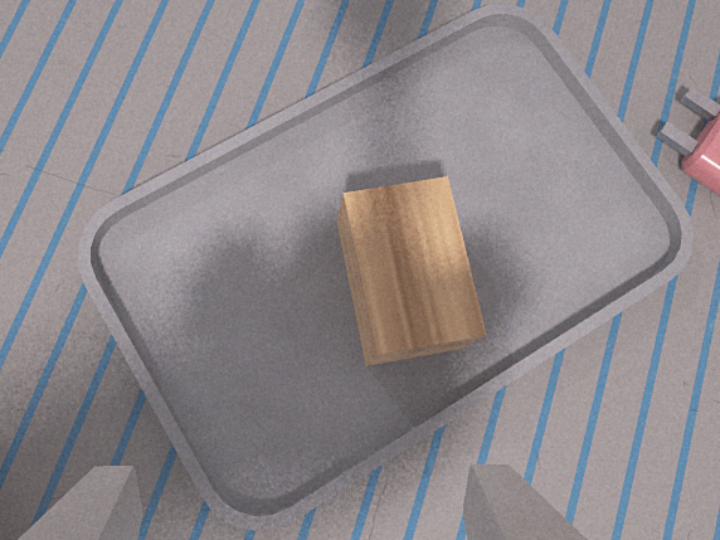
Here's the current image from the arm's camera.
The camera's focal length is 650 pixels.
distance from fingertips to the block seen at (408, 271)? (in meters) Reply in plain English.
Straight-line range from the fingertips to the block seen at (408, 271): 0.126 m.
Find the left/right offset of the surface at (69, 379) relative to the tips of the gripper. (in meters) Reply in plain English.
The TCP must translate sideways to align with the surface at (69, 379), by 0.095 m to the left.
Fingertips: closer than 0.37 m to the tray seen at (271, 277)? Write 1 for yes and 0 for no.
1
